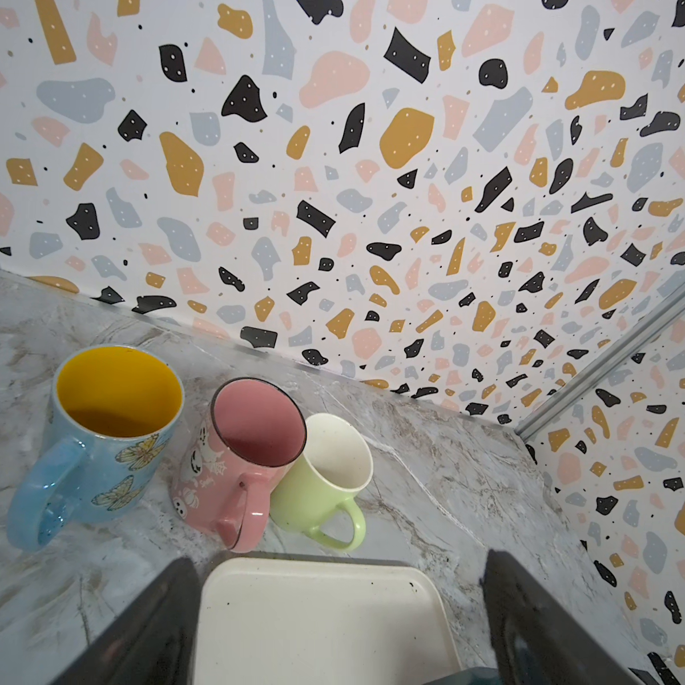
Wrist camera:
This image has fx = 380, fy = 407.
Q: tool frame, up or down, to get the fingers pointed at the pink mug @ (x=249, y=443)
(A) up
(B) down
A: (B) down
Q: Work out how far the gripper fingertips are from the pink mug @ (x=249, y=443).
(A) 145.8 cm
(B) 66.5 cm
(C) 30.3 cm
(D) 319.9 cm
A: (C) 30.3 cm
